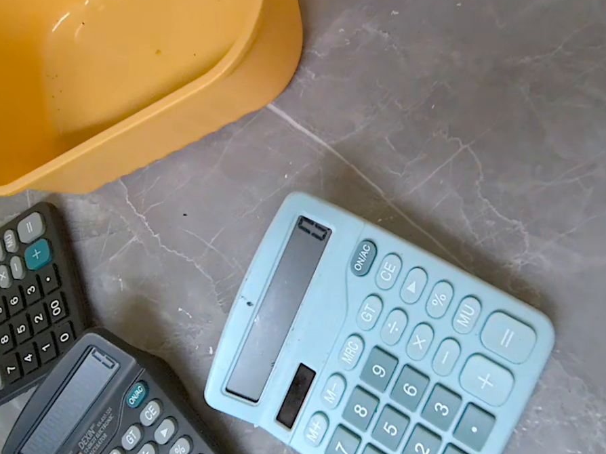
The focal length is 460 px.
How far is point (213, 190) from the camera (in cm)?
31.0
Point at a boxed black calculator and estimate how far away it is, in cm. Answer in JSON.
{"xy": [108, 435], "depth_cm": 29.7}
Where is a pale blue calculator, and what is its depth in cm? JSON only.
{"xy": [379, 358], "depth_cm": 23.2}
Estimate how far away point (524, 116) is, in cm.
23.6
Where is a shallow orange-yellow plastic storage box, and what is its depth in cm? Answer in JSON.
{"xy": [127, 19], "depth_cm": 34.5}
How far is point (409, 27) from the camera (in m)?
0.26
